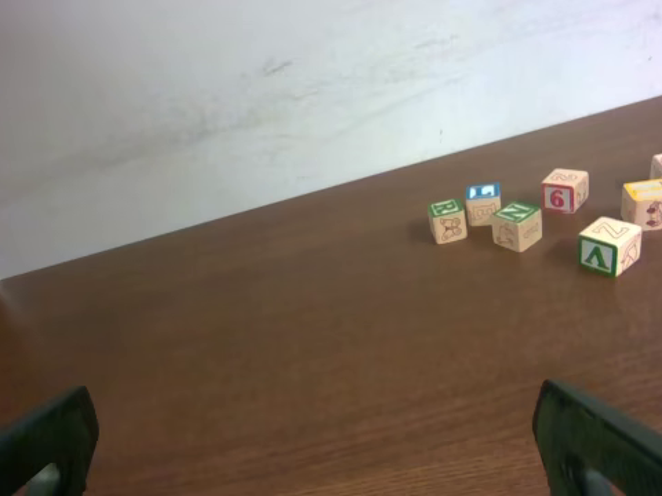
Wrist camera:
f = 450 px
(1) What depth would a depth sensor at the camera report for the spot at (378, 42)?
Solution: 0.537 m.
(2) Which object lies further away from the lens, the spot at (402, 47) or the spot at (520, 335)?
Solution: The spot at (402, 47).
(3) does the camera sit more than 2 m from the spot at (15, 251)
Answer yes or no.
Solution: No.
(4) Distance from camera to the spot at (359, 81): does it exceed 0.3 m? Answer yes or no.
Solution: Yes.
